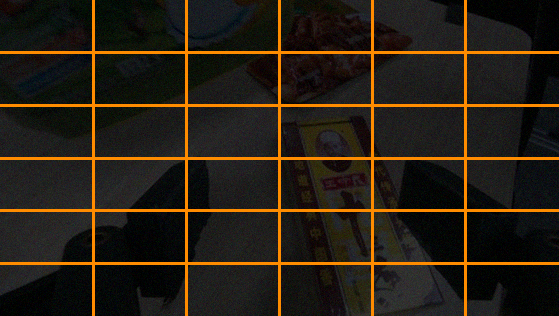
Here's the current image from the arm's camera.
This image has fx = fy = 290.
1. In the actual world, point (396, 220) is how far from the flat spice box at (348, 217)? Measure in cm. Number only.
2.6
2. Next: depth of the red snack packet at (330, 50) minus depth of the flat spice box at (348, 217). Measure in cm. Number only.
10.7
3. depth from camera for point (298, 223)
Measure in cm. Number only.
16.1
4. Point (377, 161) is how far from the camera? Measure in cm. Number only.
17.6
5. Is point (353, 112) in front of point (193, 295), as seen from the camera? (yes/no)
no
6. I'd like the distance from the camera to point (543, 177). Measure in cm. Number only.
100.3
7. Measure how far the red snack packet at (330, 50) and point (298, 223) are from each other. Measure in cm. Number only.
17.0
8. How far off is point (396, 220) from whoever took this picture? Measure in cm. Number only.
15.3
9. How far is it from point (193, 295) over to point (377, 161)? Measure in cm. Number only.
13.0
